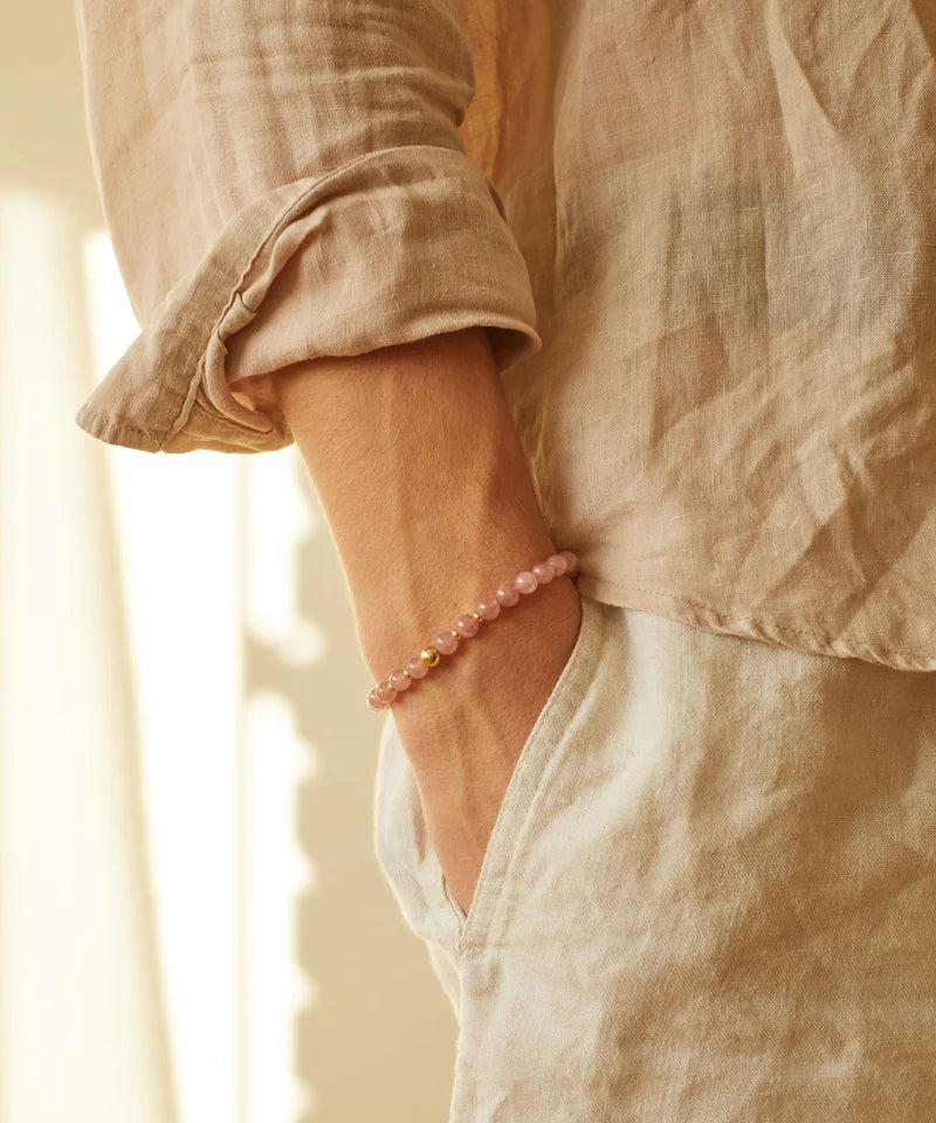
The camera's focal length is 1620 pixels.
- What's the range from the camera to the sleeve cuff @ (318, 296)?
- 0.451 m or so.
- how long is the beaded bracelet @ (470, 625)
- It comes to about 0.072 m.
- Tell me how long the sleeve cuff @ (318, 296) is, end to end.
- It's 0.133 m long.
